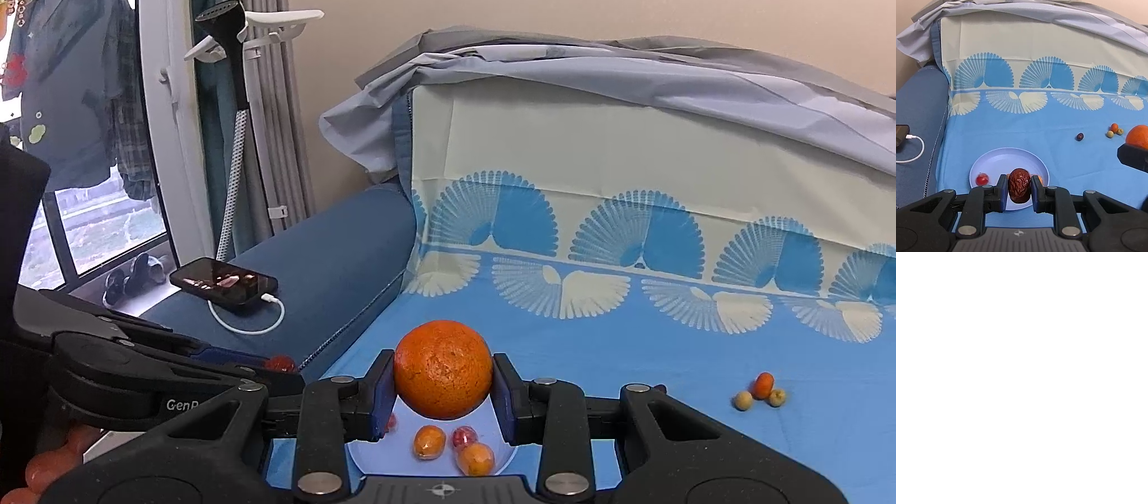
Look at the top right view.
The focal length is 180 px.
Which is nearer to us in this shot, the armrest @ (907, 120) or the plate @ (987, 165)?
The armrest
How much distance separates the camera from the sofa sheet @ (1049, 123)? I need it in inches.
Around 25.9 in
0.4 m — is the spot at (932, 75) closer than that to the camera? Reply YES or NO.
NO
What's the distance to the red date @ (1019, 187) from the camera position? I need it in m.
Around 0.134 m
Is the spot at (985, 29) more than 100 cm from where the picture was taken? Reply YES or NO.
NO
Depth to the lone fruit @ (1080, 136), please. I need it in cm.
Around 58.1 cm
